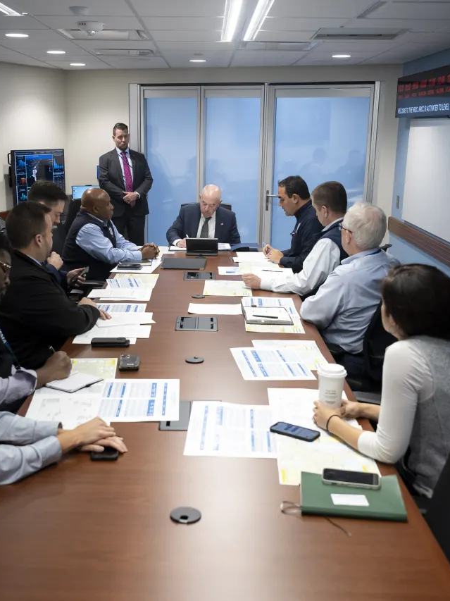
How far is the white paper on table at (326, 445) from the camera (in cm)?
191.6
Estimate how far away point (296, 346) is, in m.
2.881
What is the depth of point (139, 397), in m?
2.275
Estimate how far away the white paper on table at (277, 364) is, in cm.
265.2
